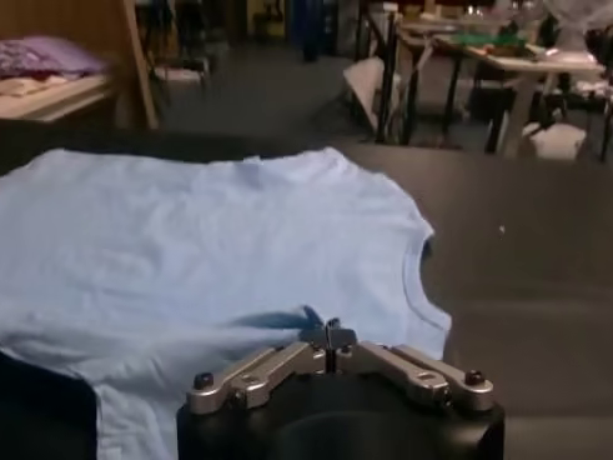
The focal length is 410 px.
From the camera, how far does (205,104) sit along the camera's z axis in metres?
3.81

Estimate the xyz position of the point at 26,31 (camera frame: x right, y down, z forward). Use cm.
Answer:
(-96.9, -68.5, 142.3)

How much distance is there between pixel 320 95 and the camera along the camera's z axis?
411.6 cm

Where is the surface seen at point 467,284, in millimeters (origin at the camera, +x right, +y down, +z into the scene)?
(156, 53, 397)

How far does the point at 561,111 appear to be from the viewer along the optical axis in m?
1.83

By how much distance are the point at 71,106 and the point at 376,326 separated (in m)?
1.05

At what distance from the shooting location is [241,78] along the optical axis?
4.69 metres

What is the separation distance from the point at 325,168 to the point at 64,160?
0.39m

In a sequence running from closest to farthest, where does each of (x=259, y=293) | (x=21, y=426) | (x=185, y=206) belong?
(x=21, y=426), (x=259, y=293), (x=185, y=206)

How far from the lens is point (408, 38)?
85.67 inches

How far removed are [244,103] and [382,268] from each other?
3723 millimetres

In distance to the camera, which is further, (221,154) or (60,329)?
(221,154)

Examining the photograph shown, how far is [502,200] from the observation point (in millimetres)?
544

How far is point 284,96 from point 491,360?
400.6 cm

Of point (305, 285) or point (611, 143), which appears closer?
point (305, 285)

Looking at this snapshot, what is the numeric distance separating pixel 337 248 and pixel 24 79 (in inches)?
36.41

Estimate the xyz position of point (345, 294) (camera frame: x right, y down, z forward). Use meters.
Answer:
(0.036, 0.059, 0.379)

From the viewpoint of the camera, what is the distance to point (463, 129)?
3325 millimetres

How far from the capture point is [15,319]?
31.9 centimetres

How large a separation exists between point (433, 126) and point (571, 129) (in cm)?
99.9

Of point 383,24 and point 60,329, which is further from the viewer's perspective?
point 383,24

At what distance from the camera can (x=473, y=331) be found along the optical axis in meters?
0.34

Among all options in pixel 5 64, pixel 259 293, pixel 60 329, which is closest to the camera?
pixel 60 329
